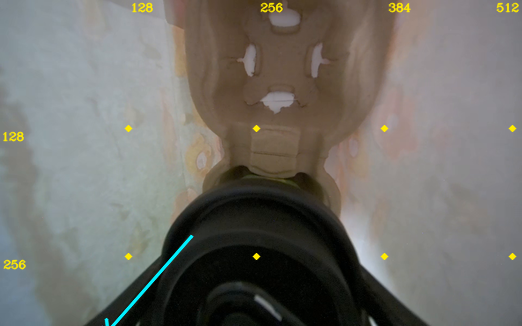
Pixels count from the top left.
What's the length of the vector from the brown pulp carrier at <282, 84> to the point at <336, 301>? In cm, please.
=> 10.9
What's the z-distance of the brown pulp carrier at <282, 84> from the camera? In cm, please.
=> 12.2
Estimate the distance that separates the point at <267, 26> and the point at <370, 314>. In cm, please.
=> 14.3
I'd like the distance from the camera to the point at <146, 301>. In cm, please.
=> 7.0
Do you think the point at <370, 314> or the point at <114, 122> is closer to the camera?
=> point at <370, 314>
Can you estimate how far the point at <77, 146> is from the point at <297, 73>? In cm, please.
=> 21.8
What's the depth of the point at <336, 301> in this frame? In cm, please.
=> 6.2
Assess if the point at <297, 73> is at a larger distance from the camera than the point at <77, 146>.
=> No
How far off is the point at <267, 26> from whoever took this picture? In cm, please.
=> 11.5
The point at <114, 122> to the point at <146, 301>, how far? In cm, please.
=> 16.4
